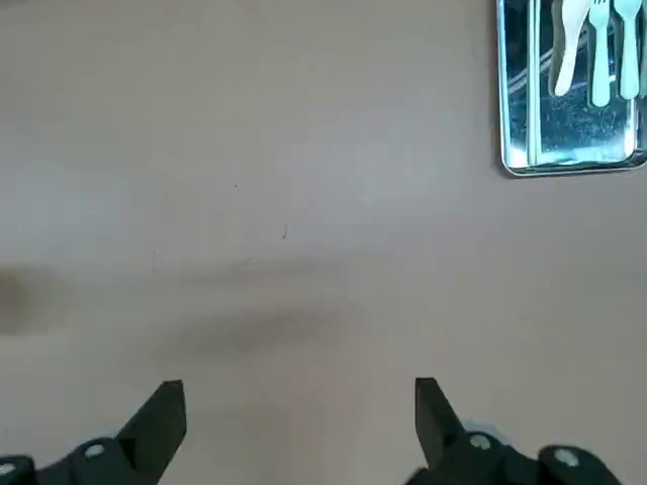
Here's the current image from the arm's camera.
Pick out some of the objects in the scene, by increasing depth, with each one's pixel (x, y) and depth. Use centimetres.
white plastic fork: [601, 32]; 52.6 cm
metal tray: [543, 133]; 53.5 cm

